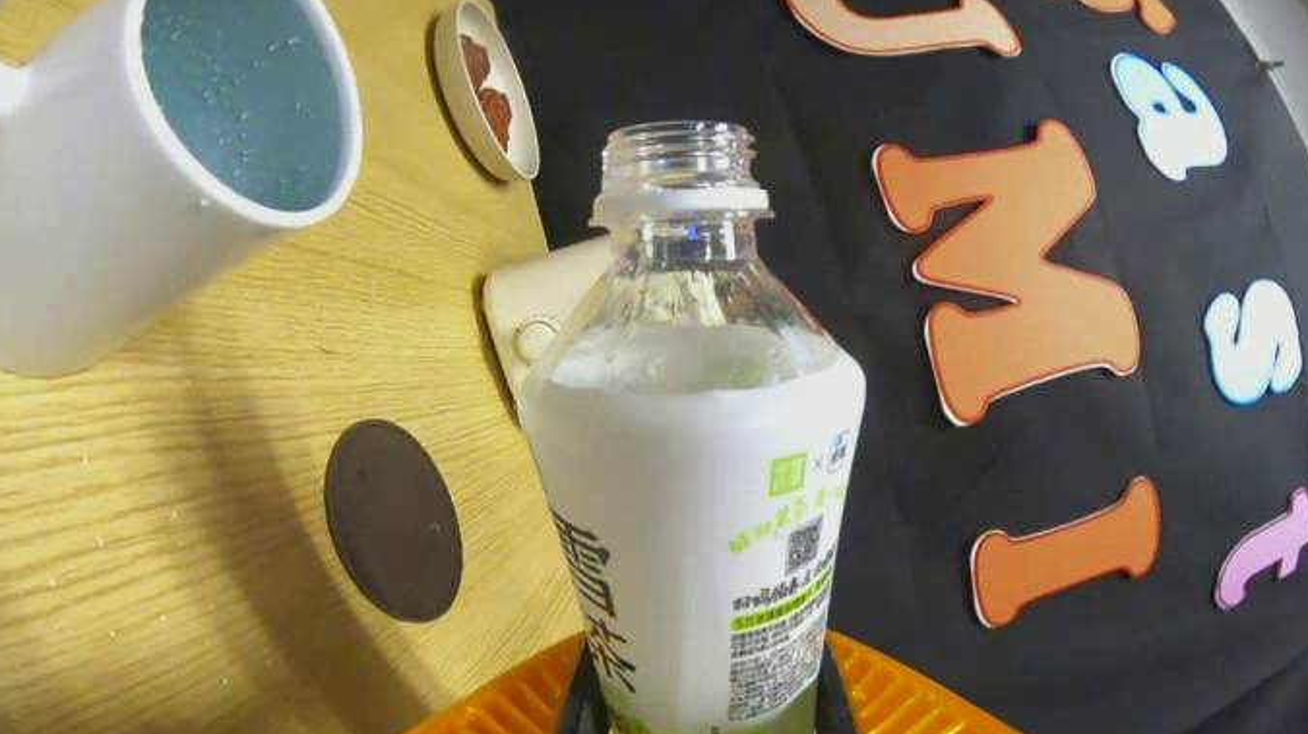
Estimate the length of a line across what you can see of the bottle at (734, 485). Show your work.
Physical span ≈ 4.8 cm
Opposite edges: (559, 533), (853, 453)
Apparent span = √((853 - 559)² + (533 - 453)²) = 305 px
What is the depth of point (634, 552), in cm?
9.1
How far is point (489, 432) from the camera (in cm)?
35.6
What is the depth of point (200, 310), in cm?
17.3
